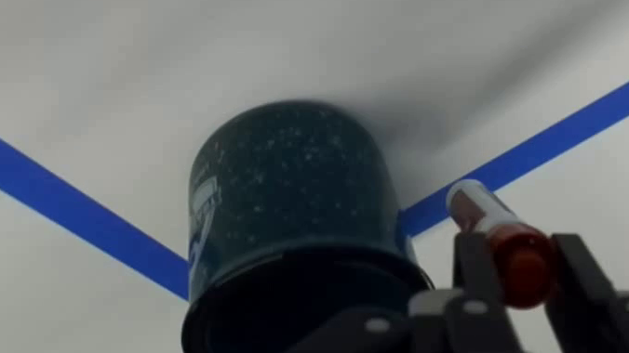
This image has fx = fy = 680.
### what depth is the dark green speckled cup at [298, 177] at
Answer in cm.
26.6 cm

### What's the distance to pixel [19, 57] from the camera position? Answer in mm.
286 mm

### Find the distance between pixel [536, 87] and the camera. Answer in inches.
13.2 in

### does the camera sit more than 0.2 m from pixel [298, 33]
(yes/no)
yes

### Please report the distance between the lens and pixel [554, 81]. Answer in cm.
33.4 cm

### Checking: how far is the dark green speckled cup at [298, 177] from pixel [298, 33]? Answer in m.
0.068 m

